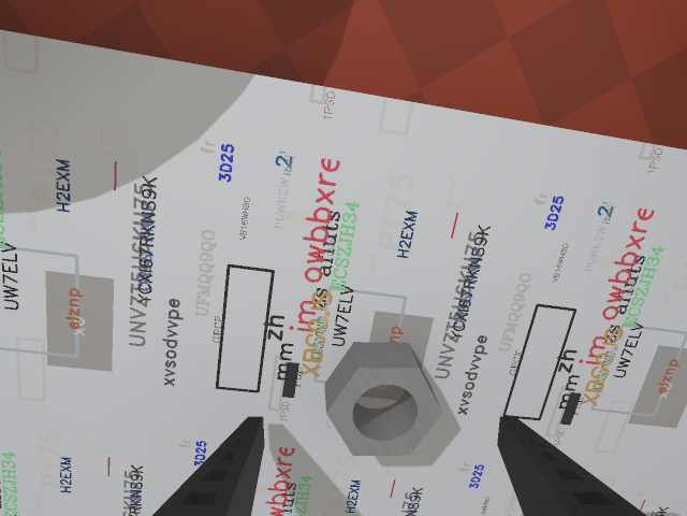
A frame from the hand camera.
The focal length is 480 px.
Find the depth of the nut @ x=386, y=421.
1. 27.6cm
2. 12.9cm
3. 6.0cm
2
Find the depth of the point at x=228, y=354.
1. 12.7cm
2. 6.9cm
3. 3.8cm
1
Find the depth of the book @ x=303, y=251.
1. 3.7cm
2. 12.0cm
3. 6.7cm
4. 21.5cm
2
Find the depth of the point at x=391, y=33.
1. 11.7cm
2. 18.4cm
1
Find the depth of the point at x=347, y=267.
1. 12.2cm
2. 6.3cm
1
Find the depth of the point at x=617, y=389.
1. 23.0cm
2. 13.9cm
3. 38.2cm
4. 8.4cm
2
